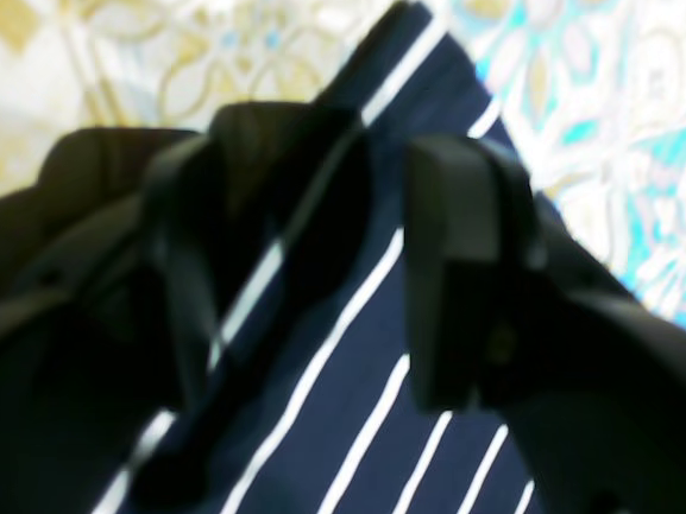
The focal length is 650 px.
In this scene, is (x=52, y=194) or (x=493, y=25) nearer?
(x=52, y=194)

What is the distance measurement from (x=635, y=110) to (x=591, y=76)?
0.03 metres

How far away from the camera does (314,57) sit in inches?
4.72

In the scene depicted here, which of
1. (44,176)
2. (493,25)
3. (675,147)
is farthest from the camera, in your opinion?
(675,147)

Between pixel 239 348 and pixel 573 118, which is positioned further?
pixel 573 118

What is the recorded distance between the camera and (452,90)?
138 millimetres

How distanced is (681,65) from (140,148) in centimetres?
17.2

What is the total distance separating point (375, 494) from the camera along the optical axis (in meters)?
0.16

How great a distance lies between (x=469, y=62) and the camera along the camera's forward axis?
14.3 cm

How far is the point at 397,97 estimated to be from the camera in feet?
0.41

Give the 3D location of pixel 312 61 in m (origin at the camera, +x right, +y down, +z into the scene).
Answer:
(-0.006, -0.037, 0.120)

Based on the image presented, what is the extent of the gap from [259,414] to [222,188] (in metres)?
0.05

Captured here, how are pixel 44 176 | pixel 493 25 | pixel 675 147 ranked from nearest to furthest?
1. pixel 44 176
2. pixel 493 25
3. pixel 675 147

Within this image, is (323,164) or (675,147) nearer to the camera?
(323,164)

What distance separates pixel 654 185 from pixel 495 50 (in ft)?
0.30

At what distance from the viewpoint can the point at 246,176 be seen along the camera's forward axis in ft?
0.37

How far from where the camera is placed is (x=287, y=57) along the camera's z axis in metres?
0.12

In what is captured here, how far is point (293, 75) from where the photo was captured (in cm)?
11.8

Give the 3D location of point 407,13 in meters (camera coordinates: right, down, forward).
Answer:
(0.013, -0.050, 0.129)

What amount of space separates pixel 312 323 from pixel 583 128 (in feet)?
0.33

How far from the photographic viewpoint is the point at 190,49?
0.11 meters

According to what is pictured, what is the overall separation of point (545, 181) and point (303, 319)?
8.5cm

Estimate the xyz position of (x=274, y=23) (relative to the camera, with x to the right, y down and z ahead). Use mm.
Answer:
(-12, -42, 113)
